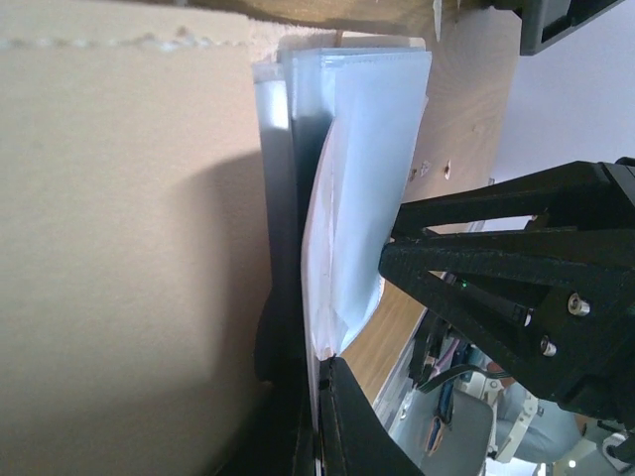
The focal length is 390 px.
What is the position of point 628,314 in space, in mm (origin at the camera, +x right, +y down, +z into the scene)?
(89, 21, 110)

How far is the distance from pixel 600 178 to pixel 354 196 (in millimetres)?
98

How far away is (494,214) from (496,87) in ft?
0.944

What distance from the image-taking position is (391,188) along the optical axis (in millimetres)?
127

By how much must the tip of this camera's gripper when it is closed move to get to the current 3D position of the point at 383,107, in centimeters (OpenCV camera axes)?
(1.7, -6.9, 0.6)

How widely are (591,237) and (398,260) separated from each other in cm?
5.9

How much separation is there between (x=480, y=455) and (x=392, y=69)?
96.7cm

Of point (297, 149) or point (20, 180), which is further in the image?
point (297, 149)

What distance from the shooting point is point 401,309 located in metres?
0.240

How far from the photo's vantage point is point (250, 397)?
0.281 feet

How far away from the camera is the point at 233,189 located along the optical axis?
0.216 ft

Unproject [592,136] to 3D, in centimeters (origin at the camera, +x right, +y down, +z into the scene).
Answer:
(38.0, -14.5, 52.8)

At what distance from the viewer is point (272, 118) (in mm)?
70

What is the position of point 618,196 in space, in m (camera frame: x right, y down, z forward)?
(0.104, -0.016, 0.133)

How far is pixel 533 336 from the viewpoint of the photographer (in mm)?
138

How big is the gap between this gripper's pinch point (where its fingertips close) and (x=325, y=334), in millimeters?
12

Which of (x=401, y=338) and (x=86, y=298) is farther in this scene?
(x=401, y=338)

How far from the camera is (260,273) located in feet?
0.259

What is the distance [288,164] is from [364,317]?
8.1 cm

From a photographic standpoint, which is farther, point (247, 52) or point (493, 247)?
point (493, 247)

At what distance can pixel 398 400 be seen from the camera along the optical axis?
0.312m

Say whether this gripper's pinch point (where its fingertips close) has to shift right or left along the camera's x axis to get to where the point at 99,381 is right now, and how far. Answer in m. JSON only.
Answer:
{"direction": "left", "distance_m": 0.030}

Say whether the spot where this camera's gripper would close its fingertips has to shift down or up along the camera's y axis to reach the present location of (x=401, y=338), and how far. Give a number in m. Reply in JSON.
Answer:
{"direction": "down", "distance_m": 0.032}

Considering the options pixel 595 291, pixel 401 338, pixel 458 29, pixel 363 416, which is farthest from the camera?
pixel 401 338

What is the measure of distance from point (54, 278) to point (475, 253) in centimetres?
11.5

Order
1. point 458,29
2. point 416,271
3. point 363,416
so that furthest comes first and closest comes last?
point 458,29, point 416,271, point 363,416

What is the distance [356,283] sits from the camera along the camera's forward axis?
12.3 centimetres
